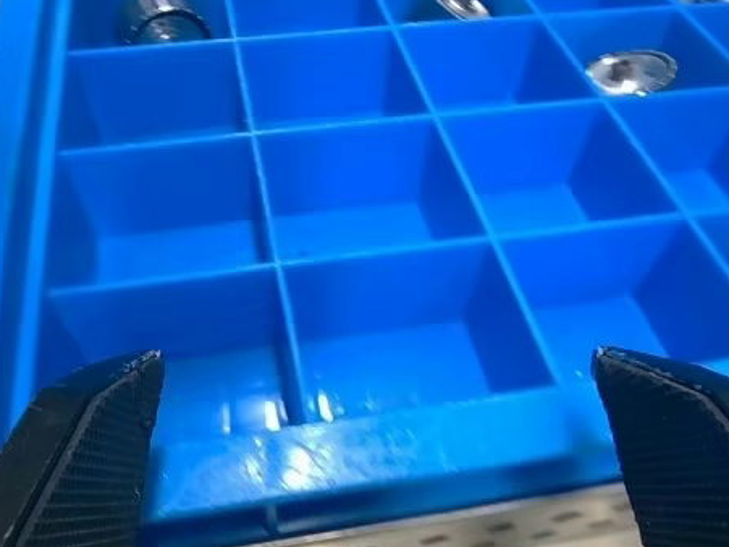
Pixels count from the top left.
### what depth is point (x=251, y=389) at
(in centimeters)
Close to 16.3 centimeters.

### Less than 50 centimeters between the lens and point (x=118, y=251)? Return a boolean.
true

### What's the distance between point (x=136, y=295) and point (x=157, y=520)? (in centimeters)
5.8 centimeters

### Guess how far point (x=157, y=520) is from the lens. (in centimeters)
Point (x=157, y=520) sits about 9.3 centimeters away.

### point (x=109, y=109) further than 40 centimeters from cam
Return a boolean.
false

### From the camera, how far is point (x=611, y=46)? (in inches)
Point (x=611, y=46) sits about 9.3 inches away.

